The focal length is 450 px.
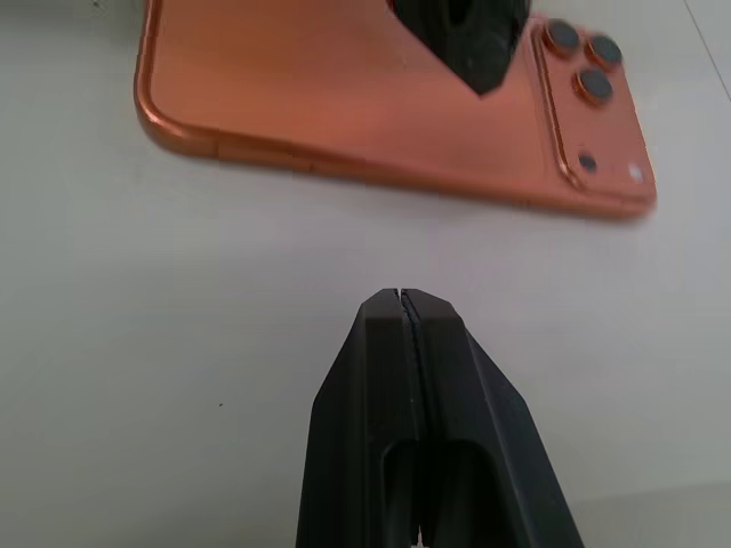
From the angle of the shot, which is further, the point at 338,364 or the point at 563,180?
the point at 563,180

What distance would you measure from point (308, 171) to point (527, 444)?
0.343 ft

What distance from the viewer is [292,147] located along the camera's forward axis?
0.443 ft

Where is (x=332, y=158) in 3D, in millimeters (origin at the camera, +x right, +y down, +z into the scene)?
(-8, -35, 138)

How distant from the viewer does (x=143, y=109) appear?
4.96 inches

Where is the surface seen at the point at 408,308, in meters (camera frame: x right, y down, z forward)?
(0.009, 0.006, 0.080)

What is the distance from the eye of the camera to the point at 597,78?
0.187 meters

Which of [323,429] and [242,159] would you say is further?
[242,159]

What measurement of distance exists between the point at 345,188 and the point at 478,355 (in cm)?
8.5

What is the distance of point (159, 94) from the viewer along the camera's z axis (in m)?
0.128

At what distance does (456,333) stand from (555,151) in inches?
5.06

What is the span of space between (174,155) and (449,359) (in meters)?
0.105

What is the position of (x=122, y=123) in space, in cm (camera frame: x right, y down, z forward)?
(-6.9, -4.4, 13.0)

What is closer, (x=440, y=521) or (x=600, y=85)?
(x=440, y=521)

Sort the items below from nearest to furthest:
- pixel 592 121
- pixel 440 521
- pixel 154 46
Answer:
pixel 440 521, pixel 154 46, pixel 592 121

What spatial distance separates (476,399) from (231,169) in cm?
10.3

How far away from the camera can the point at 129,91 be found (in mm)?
133

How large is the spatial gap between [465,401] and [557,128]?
0.148 metres

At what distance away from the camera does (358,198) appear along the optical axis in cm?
14.3

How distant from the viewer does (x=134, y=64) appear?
0.136 metres

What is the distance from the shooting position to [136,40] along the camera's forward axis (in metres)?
0.138

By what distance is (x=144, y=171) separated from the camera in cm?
12.8

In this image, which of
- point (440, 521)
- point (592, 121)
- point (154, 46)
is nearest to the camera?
point (440, 521)
